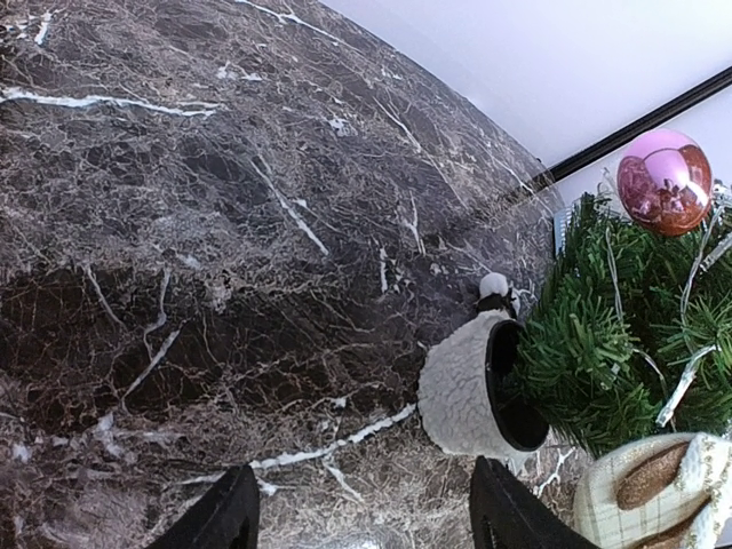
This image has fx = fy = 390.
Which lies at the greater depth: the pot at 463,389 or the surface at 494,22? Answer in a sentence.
Of the pot at 463,389 and the surface at 494,22, the more remote from the camera is the surface at 494,22.

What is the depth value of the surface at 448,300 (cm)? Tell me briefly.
The depth of the surface at 448,300 is 35.0 cm.

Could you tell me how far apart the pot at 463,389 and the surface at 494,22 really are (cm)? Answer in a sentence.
In the real scene, the pot at 463,389 and the surface at 494,22 are separated by 56.9 cm, point to point.

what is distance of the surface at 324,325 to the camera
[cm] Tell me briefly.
The surface at 324,325 is at a depth of 24.8 cm.

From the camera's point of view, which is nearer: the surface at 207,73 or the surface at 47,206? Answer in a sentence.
Weighing the surface at 207,73 against the surface at 47,206 for camera distance, the nearer is the surface at 47,206.

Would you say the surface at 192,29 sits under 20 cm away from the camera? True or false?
false

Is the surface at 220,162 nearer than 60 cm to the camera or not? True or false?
true

